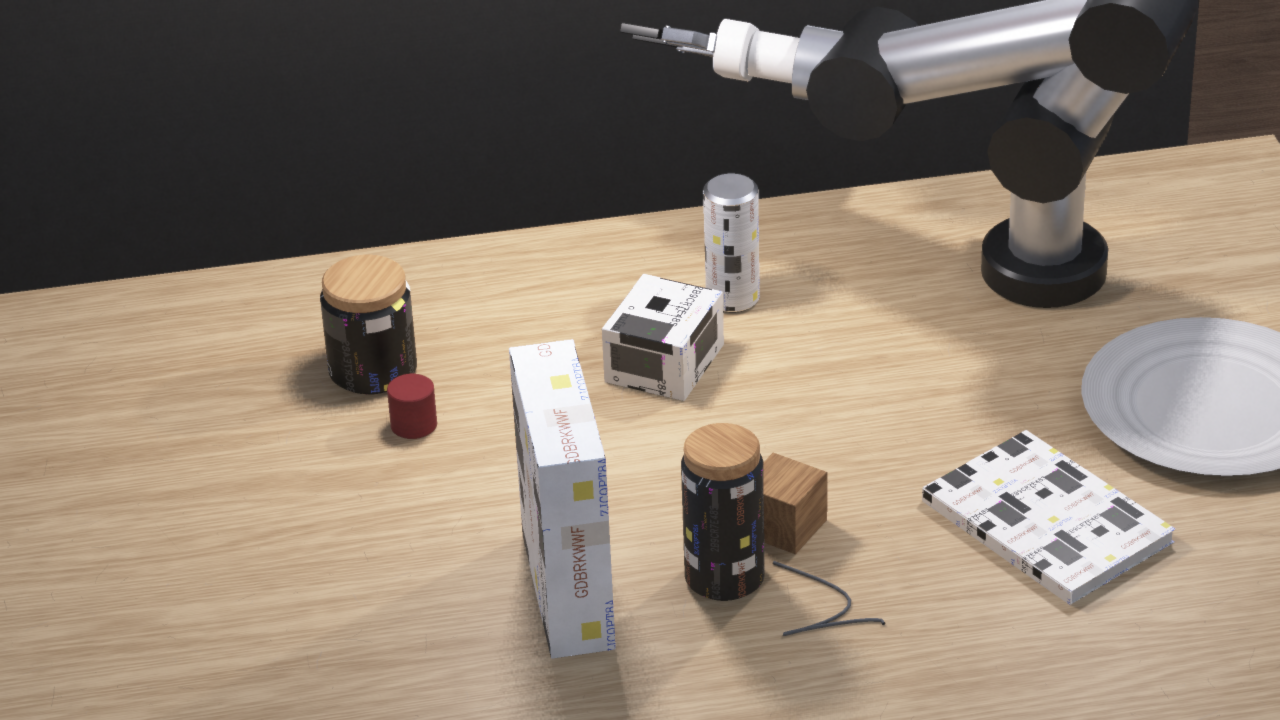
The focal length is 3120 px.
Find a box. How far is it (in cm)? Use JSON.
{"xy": [663, 337], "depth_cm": 292.8}
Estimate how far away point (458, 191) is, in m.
3.50
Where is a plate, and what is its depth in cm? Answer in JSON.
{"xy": [1191, 394], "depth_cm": 292.9}
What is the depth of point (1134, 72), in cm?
286.6
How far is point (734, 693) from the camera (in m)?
2.62
